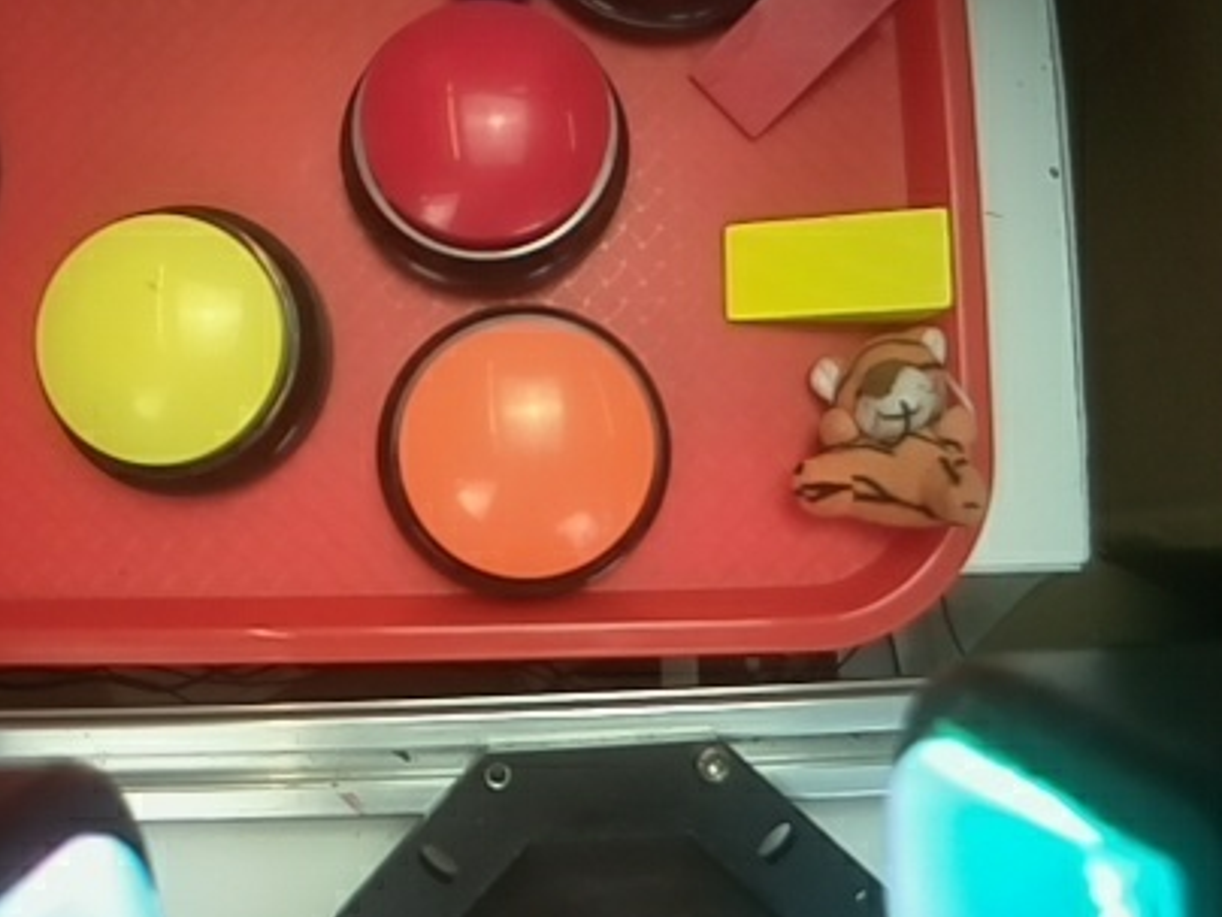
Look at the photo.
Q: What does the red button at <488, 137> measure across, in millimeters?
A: 79 mm
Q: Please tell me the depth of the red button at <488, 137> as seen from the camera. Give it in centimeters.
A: 28.7 cm
